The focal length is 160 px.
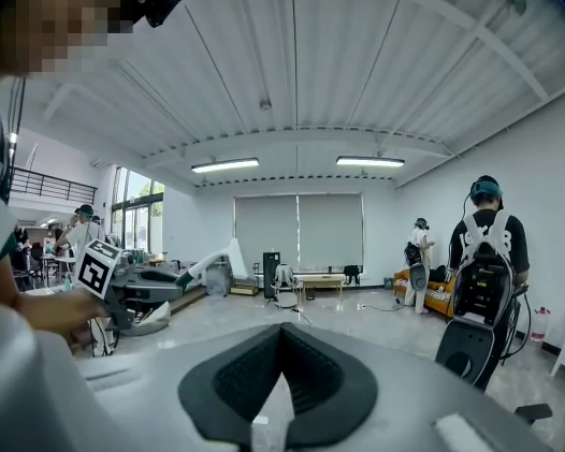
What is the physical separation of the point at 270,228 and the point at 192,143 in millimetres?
2873

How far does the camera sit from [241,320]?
8.328 feet

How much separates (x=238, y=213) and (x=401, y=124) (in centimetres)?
429.9

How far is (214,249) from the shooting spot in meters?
4.601

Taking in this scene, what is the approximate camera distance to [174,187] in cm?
377.7

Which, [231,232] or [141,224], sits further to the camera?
[141,224]

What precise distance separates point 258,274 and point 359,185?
12.553 ft

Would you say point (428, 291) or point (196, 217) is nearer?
point (428, 291)

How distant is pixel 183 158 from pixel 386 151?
3841 millimetres

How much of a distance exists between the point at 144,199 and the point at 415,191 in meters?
8.903

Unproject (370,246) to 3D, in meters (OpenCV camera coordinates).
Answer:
(2.475, 0.544, 4.238)

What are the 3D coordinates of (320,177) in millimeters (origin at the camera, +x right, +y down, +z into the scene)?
(1060, -1362, 4435)

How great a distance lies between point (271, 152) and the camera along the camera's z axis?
10.091ft

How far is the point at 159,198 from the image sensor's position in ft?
16.787

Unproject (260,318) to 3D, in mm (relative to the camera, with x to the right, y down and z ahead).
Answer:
(-402, 1667, 2643)

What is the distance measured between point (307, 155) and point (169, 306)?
12.673ft

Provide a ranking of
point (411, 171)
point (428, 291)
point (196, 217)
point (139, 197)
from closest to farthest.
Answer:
point (428, 291), point (411, 171), point (196, 217), point (139, 197)

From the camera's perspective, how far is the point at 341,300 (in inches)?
132.84

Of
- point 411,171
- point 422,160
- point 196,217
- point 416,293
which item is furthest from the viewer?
point 196,217

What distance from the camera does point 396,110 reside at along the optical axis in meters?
1.721

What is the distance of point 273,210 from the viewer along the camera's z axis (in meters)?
4.653

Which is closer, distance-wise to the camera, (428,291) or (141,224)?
(428,291)

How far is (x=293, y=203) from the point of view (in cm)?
462.1
